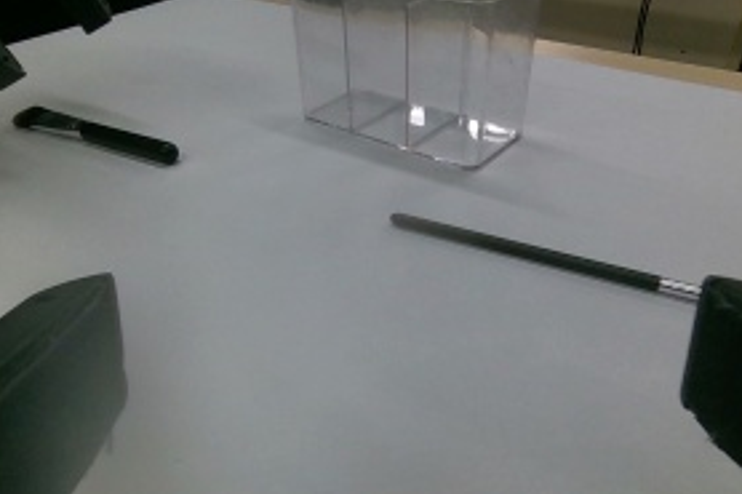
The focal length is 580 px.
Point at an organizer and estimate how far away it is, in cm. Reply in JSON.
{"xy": [415, 6], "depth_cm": 27.5}
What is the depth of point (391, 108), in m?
0.32
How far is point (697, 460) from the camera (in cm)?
16.4
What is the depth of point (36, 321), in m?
0.07
